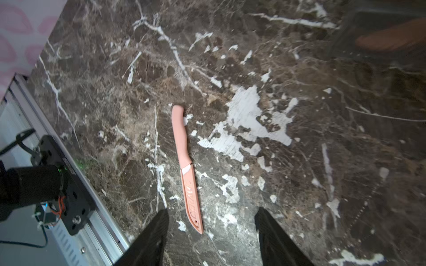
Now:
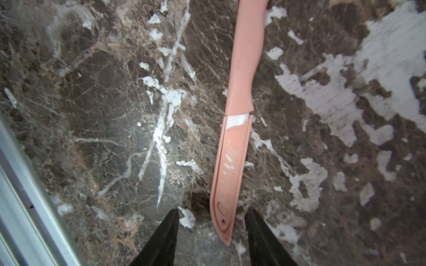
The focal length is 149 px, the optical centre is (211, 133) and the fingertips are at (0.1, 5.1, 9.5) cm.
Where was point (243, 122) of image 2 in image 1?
[189, 168]
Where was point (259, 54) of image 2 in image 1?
[185, 136]
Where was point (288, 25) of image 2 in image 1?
[195, 119]
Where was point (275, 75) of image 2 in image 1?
[197, 142]
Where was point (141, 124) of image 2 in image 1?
[151, 185]
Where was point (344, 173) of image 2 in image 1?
[245, 176]
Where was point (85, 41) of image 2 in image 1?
[124, 158]
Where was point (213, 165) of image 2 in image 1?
[183, 193]
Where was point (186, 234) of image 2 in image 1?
[183, 234]
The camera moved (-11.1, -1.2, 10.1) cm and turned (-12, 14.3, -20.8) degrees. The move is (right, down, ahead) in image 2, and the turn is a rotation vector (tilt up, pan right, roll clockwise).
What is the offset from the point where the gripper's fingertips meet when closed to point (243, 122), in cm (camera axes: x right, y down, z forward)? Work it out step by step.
Same point in image 1: (189, 168)
Lens distortion: small
Corrected for the turn = (189, 168) rotated by (12, -14.3, 20.8) degrees = (144, 121)
Parallax in x = 144 - 243 = -99 px
Pixels from centre = 144 - 211 = -67 px
Depth = (focal length × move right - pixels from centre × move ahead) / parallax = (149 × (-11.1) - (-67) × 10.1) / (-99) = (-1653.9 - (-676.7)) / (-99) = -977.2 / (-99) = 9.9 cm
Right of the camera = (x - centre x) × depth / focal length = (243 - 211) × 9.9 / 149 = 2.1 cm
Down from the camera = (y - centre y) × depth / focal length = (122 - 133) × 9.9 / 149 = -0.7 cm
Offset = (right, down, depth) - fingertips = (2.1, -0.7, 9.9) - (0.1, 5.1, 9.5) = (2.0, -5.8, 0.4) cm
Between the fingers? no
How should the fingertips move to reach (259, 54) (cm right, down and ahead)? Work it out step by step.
Same point in image 1: (185, 136)
Lens distortion: small
Corrected for the turn = (185, 136) rotated by (12, -14.3, 20.8) degrees = (150, 86)
Parallax in x = 150 - 259 = -109 px
Pixels from centre = 150 - 211 = -61 px
Depth = (focal length × move right - pixels from centre × move ahead) / parallax = (149 × (-11.1) - (-61) × 10.1) / (-109) = (-1653.9 - (-616.1)) / (-109) = -1037.8 / (-109) = 9.5 cm
Right of the camera ≈ 3.0 cm
Down from the camera ≈ -4.7 cm
Offset = (right, down, depth) - fingertips = (3.0, -4.7, 9.5) - (0.1, 5.1, 9.5) = (2.9, -9.8, 0.0) cm
Between the fingers? no
